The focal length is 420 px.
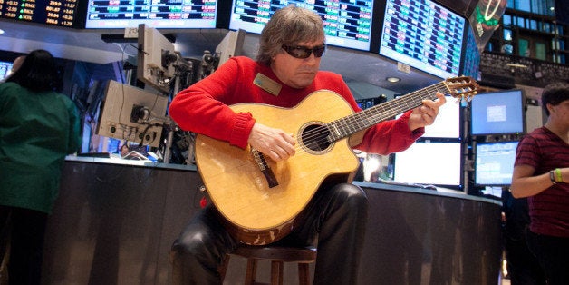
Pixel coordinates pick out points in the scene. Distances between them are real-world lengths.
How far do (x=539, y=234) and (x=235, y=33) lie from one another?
2503 millimetres

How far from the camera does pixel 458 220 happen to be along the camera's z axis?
279cm

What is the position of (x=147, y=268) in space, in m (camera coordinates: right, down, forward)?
(-0.86, 0.78, 2.61)

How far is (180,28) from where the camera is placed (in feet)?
13.5

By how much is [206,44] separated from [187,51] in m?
0.35

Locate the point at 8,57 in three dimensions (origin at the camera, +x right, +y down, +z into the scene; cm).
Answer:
(-404, -124, 613)

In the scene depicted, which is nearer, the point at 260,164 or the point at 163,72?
the point at 260,164

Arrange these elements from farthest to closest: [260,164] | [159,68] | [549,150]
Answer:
[159,68] > [549,150] > [260,164]

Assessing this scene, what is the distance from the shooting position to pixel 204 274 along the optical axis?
4.63 ft

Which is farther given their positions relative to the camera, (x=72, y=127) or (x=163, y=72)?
(x=163, y=72)

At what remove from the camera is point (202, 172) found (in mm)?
1580

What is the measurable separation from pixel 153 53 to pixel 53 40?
2.66 meters

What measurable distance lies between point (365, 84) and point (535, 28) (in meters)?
10.7

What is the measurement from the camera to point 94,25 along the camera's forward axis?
14.4 ft

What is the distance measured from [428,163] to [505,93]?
1079mm

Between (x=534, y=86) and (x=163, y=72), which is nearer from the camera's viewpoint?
(x=163, y=72)

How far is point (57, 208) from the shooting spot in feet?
9.16

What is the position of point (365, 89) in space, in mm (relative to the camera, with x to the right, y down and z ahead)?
(1090, -712, 5621)

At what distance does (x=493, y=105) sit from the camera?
4.34 metres

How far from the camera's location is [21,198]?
2.49m

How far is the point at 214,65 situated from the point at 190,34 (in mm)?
1052

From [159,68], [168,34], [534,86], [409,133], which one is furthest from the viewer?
[534,86]

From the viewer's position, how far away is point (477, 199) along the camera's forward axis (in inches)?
113
